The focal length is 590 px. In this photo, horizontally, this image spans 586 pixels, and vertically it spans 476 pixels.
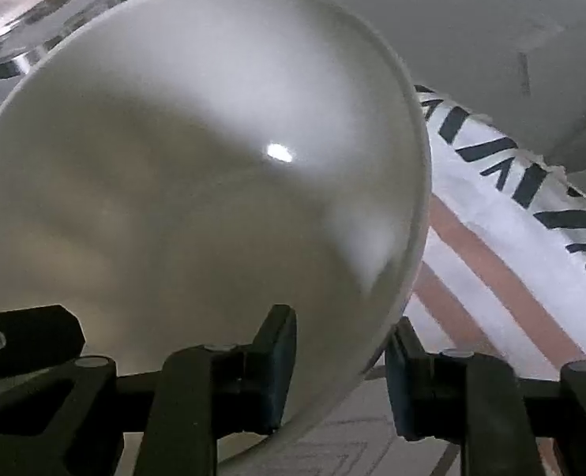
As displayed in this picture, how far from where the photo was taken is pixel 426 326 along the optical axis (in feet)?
1.001

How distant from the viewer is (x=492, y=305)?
296mm

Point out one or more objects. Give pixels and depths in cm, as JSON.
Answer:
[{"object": "rolled patterned cloth", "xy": [585, 247], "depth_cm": 29.0}]

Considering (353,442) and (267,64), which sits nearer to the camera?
(267,64)

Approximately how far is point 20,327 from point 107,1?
9.17 inches

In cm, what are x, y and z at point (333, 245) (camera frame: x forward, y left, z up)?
(17.8, -1.2, -0.2)

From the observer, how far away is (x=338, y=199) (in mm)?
181

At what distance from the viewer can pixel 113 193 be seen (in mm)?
197

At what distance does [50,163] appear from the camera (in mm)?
184

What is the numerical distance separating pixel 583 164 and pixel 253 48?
86.5 centimetres

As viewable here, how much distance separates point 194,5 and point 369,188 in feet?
0.256

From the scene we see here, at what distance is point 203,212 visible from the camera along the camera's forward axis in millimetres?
203

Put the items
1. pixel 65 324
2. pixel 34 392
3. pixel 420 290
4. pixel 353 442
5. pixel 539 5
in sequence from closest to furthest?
pixel 34 392, pixel 65 324, pixel 353 442, pixel 420 290, pixel 539 5

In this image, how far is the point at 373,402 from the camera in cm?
29.2

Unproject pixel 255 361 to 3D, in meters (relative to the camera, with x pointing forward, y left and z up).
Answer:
(0.103, 0.007, -0.022)

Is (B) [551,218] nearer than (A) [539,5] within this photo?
Yes

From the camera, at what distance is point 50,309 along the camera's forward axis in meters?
0.164

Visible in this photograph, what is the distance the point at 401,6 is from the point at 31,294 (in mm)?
565
